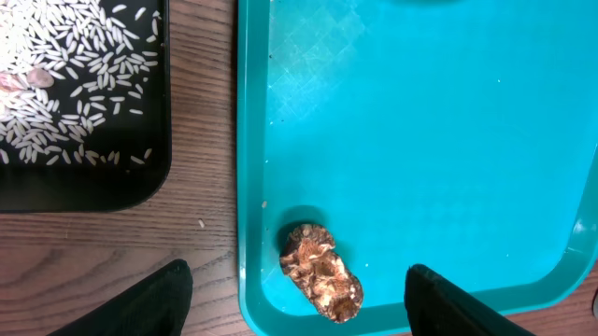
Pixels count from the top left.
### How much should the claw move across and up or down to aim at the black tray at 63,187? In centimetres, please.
left by 11.3 cm; up by 0.1 cm

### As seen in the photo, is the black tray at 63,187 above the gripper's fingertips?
yes

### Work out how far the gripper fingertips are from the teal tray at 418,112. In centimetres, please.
about 14.7 cm

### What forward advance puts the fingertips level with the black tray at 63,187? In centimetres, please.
about 5.5 cm

